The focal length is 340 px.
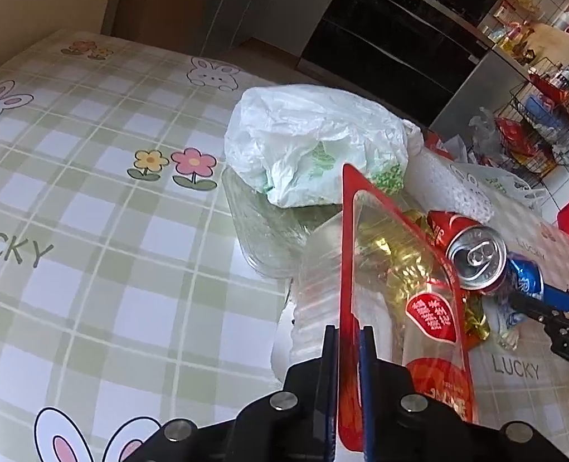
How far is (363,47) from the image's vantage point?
1751 millimetres

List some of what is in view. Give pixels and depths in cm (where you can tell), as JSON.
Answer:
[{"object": "blue can", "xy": [530, 281], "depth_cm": 24.1}, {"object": "red-and-clear plastic package", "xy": [405, 300]}]

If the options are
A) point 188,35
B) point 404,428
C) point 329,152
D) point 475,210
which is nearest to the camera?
point 404,428

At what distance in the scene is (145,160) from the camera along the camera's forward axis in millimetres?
273

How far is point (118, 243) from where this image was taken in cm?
21.4

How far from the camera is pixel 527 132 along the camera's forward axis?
1332mm

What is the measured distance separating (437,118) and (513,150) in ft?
2.084

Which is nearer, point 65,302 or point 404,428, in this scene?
point 404,428

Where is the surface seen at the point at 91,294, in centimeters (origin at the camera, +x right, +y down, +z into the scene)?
(-12.0, 3.6, 18.4)

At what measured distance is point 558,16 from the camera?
1.430 meters

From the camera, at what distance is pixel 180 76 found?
0.390 m

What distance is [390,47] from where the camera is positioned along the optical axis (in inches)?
66.97

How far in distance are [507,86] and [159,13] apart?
1884 mm

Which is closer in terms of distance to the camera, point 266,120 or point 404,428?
point 404,428

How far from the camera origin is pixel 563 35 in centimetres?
127.5

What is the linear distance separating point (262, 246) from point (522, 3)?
260.0cm

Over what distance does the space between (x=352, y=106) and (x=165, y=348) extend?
0.692ft

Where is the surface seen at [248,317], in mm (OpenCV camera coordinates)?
(-24, 55, 217)
